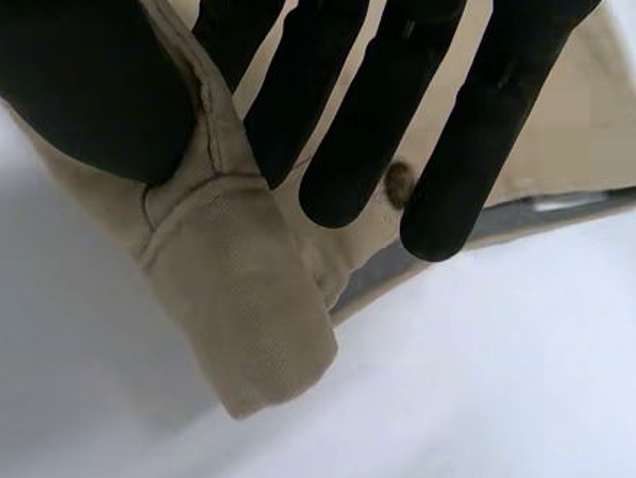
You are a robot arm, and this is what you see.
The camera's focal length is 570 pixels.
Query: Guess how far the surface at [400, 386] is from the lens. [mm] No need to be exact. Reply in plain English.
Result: The depth of the surface at [400, 386] is 231 millimetres.
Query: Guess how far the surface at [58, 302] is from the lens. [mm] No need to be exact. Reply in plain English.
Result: The depth of the surface at [58, 302] is 169 millimetres.
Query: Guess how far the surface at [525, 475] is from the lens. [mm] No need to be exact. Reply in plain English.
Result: The depth of the surface at [525, 475] is 255 millimetres.
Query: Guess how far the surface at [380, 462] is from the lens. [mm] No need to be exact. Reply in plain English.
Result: The depth of the surface at [380, 462] is 216 millimetres.
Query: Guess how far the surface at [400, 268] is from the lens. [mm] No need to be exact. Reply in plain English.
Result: The depth of the surface at [400, 268] is 246 millimetres.
